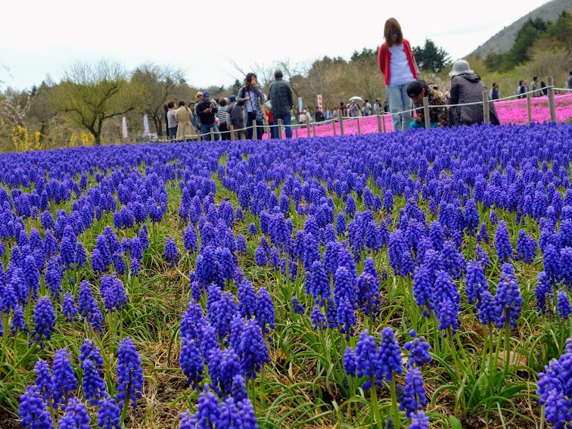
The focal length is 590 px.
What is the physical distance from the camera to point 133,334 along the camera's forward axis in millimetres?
3572

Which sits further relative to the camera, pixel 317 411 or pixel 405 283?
pixel 405 283

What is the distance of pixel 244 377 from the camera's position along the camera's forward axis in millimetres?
2264

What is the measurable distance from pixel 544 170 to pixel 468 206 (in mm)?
2765

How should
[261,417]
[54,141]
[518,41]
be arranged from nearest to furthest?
[261,417]
[54,141]
[518,41]

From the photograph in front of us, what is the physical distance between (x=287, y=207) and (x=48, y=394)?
338 cm

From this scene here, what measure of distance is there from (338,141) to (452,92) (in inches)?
126

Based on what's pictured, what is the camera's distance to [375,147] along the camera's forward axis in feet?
33.0

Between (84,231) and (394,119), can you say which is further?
(394,119)

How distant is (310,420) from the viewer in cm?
232

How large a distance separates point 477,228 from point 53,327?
304 centimetres

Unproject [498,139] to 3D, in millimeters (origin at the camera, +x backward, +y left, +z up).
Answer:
(-8929, -3195, 1129)

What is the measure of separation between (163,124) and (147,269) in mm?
68569

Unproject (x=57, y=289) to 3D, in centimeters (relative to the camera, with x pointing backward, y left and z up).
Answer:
(-349, 137, -45)

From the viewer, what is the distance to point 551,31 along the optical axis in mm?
61413

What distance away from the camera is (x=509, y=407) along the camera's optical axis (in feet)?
8.23

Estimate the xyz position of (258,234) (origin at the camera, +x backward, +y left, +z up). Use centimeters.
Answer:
(-540, 25, -18)

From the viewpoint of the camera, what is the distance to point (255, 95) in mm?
19187

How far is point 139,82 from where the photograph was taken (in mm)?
59762

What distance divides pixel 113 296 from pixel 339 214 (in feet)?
6.20

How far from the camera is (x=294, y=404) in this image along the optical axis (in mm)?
2655

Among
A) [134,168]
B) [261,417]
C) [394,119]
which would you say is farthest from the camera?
[394,119]
